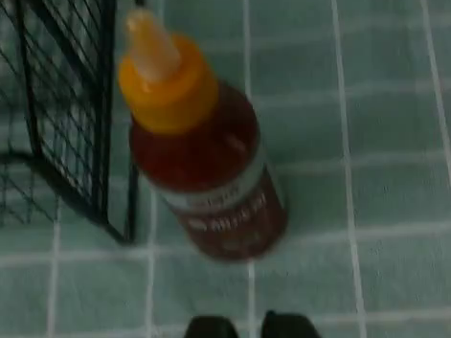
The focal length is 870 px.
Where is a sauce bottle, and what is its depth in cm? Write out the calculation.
Position in the image: (196, 146)
Endpoints: (142, 172), (246, 97)
Size in the image = sqrt((246 - 142)^2 + (172 - 97)^2) = 128 px
Actual size: about 4.9 cm
Distance from the camera = focal length * actual size / size in the image = 870 * 4.9 / 128 = 33.3 cm
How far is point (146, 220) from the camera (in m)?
0.428
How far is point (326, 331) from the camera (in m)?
0.385
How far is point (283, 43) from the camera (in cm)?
46.3
